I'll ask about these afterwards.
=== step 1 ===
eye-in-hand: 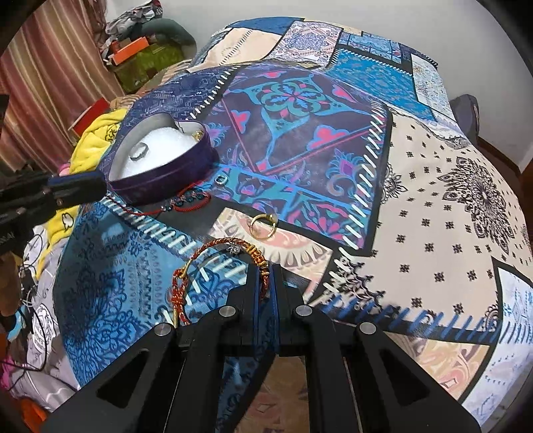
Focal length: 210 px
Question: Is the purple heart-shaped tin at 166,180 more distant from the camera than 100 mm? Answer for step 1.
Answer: yes

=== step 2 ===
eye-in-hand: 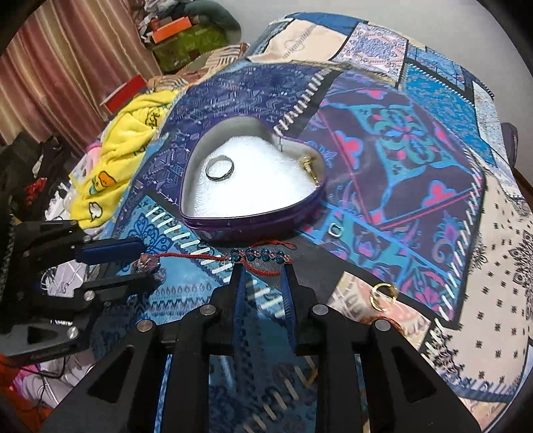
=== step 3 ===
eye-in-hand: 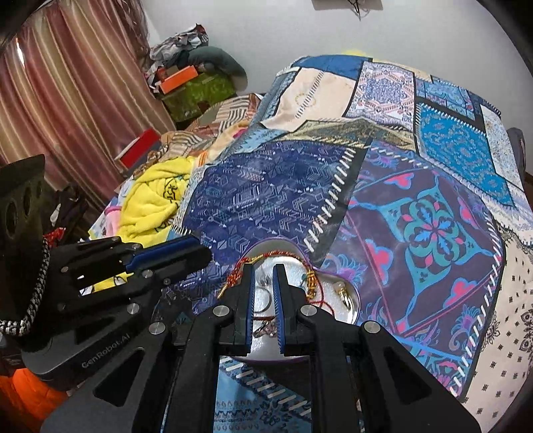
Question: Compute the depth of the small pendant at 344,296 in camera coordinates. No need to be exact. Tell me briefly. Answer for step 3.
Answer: Estimated at 135 mm.

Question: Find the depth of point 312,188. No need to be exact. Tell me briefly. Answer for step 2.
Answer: I'd say 135 mm.

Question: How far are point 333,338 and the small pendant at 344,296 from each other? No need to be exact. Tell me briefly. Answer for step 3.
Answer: The distance is about 83 mm.

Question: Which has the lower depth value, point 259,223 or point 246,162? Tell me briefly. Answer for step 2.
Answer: Point 259,223 is closest.

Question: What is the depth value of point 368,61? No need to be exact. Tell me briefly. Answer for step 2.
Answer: Maybe 329 mm.

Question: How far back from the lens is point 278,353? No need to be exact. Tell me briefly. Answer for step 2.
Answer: That's 104 mm.

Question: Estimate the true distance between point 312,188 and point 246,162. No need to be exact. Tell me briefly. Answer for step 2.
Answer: Approximately 52 mm.

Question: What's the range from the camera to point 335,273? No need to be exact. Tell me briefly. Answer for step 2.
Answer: About 125 mm from the camera.

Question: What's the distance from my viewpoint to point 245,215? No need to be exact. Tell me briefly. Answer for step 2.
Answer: Approximately 118 mm.

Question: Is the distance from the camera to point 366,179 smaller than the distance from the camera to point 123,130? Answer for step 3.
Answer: yes

